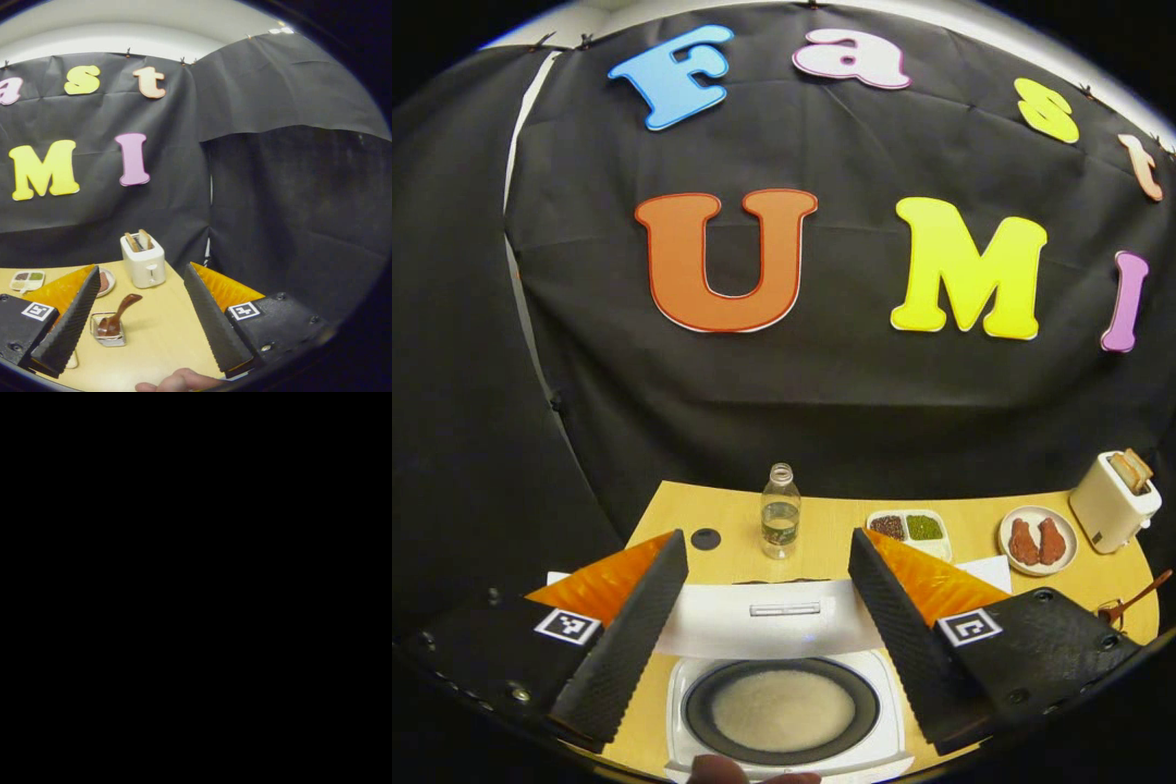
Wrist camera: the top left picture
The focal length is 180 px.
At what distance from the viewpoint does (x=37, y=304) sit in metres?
0.04

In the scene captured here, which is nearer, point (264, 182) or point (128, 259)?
point (128, 259)

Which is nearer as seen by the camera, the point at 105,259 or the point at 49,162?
the point at 49,162

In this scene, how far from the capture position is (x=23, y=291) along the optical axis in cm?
30.3

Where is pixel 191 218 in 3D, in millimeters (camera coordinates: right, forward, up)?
(-26, 1089, -159)

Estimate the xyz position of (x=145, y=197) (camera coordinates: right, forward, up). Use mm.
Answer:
(-271, 919, -12)

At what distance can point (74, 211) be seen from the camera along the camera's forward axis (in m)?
0.69

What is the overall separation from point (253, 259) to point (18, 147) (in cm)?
140.1

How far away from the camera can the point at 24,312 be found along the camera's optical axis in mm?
31

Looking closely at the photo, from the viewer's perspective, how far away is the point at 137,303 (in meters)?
0.45

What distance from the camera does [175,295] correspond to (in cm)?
51.3

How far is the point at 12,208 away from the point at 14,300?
875 millimetres

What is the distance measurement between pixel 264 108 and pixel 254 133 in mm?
159

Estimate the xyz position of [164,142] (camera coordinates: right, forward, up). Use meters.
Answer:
(-0.165, 0.956, 0.351)

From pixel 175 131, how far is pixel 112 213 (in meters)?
0.65

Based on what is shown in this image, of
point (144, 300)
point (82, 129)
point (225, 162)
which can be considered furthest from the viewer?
point (225, 162)

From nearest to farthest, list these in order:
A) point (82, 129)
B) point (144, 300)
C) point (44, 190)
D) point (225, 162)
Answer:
point (144, 300)
point (44, 190)
point (82, 129)
point (225, 162)

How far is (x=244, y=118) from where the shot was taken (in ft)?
2.60

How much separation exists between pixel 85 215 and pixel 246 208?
32.82 inches

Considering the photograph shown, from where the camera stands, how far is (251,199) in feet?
2.92

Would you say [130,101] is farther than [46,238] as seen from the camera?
Yes

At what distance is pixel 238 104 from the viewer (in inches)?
31.41

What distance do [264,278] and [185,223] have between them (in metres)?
0.62
